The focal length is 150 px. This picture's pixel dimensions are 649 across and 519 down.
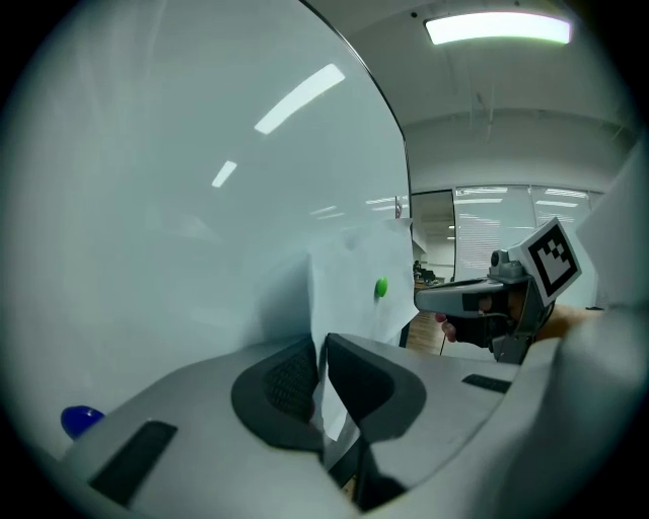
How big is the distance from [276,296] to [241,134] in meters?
0.09

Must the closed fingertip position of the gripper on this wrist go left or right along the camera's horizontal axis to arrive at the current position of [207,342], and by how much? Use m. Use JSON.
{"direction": "left", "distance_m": 0.063}

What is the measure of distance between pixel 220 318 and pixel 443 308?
199mm

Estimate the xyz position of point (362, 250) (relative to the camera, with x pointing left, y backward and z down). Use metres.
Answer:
(-0.042, -0.165, -0.010)

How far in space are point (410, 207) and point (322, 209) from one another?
0.39 metres

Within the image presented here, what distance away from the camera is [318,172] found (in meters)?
0.11

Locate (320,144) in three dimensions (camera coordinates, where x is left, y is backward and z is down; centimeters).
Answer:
(0.3, -10.8, -9.5)

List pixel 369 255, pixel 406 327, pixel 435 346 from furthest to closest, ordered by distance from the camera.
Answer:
pixel 435 346 > pixel 406 327 > pixel 369 255

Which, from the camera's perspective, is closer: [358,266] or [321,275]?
[321,275]

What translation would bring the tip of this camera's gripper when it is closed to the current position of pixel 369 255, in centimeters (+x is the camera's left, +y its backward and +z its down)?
(-4.6, -6.8, -5.8)

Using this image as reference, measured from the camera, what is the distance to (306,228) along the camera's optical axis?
0.10 metres

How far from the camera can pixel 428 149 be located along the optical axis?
1.80 meters

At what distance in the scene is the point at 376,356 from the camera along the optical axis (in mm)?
70

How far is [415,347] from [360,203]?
9.837 feet

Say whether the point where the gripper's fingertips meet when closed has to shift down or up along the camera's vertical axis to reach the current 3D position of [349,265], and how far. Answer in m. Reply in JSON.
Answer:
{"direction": "up", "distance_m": 0.048}

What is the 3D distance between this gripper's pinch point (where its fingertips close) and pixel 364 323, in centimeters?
7.9

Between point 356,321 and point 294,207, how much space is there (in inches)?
5.15

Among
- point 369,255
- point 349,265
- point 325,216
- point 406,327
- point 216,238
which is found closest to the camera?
point 216,238

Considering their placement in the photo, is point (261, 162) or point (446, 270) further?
point (446, 270)

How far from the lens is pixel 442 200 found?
194.2 cm

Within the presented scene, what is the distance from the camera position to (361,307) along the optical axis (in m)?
0.17

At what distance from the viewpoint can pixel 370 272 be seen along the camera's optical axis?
0.18 metres

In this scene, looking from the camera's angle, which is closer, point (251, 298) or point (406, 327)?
point (251, 298)

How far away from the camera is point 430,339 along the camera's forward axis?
7.637ft

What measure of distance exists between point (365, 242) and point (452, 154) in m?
2.75

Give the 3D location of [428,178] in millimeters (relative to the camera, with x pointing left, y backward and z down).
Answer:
(-1548, -1872, -1209)

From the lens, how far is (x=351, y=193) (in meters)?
0.14
